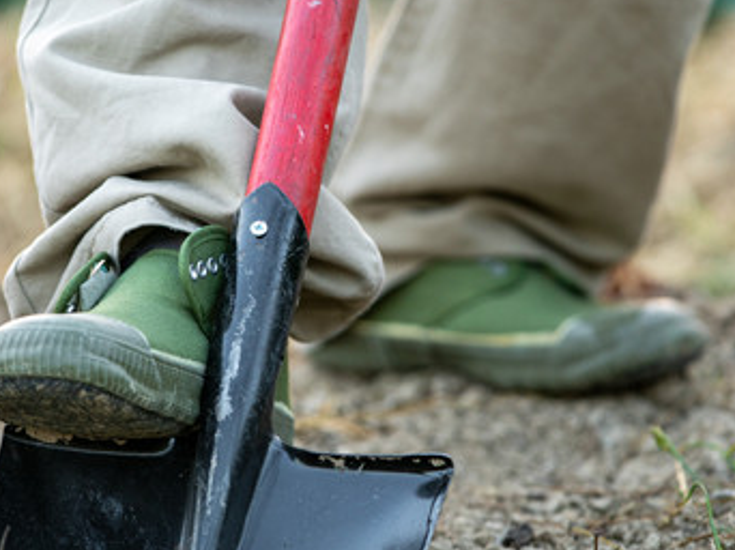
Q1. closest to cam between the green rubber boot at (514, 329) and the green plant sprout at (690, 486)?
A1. green plant sprout

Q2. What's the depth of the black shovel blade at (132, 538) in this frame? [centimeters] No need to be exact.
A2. 95

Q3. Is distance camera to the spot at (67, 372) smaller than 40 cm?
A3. no

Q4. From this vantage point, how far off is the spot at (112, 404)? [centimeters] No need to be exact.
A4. 91

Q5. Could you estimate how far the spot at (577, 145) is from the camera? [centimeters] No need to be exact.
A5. 134

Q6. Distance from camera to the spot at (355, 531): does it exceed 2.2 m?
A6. no

